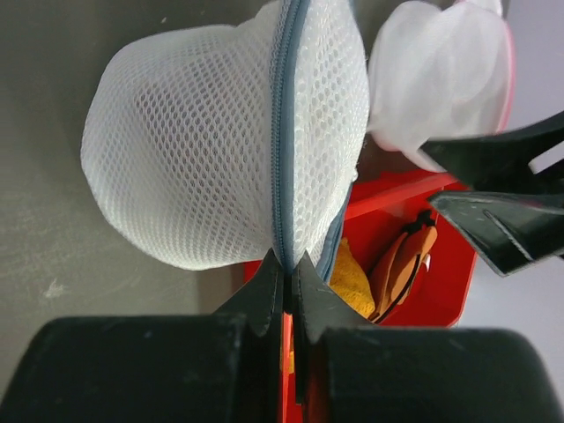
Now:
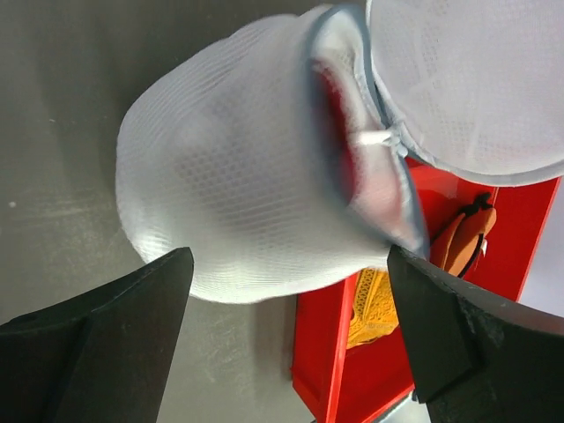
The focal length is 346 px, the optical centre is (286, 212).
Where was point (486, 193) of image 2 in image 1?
[428, 210]
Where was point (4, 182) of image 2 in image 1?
out of view
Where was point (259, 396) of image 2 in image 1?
out of view
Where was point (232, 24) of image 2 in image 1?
hidden
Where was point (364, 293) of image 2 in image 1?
hidden
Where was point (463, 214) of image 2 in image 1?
[406, 233]
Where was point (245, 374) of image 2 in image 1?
hidden
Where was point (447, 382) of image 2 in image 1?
on the gripper
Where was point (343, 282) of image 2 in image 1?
hidden
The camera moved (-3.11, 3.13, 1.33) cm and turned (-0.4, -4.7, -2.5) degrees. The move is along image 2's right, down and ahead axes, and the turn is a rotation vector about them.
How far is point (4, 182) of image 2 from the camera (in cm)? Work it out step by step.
In image 1: out of view, so can't triangulate
Depth by eye ≈ 18.5 cm
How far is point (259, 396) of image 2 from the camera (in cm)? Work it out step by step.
In image 1: out of view, so can't triangulate
Depth by eye ≈ 37.6 cm
